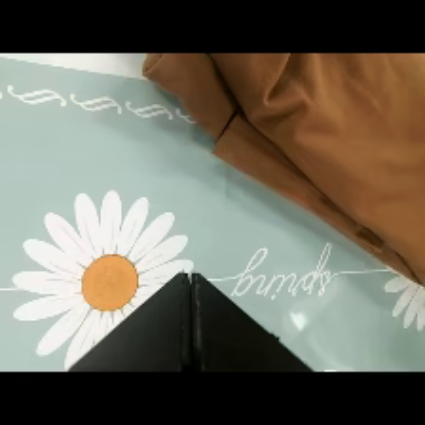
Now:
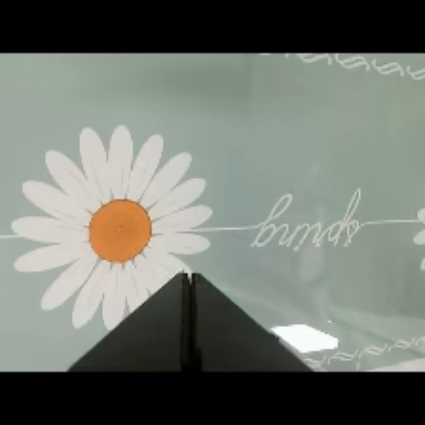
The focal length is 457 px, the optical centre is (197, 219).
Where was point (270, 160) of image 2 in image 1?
[246, 218]
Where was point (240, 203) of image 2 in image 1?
[219, 257]
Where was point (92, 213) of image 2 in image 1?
[84, 267]
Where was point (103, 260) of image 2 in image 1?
[94, 310]
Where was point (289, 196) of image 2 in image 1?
[264, 249]
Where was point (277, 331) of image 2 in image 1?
hidden
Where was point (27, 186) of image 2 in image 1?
[27, 245]
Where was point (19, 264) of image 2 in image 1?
[18, 314]
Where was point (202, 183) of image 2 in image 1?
[184, 239]
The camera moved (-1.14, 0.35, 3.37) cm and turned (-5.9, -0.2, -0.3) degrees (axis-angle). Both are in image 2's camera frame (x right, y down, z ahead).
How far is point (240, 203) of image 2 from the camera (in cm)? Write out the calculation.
In image 1: (219, 257)
Lens distortion: small
With the camera's turn undone = (219, 257) rotated by (5.9, 0.2, 0.3) degrees = (220, 210)
Parallax in x = 220 - 240 = -20 px
Pixels from centre = 220 - 197 = 23 px
Depth = (focal length · move right - pixels from centre · move ahead) / parallax = (457 · (-1.14) - 23 · 3.37) / (-20) = (-520.98 - 77.51) / (-20) = -598.49 / (-20) = 29.9 cm
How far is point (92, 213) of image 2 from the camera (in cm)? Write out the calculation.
In image 1: (84, 267)
Lens distortion: small
With the camera's turn undone = (84, 267) rotated by (5.9, 0.2, 0.3) degrees = (86, 219)
Parallax in x = 86 - 92 = -6 px, too small to triangulate
Estimated depth ≈ 25.7 cm
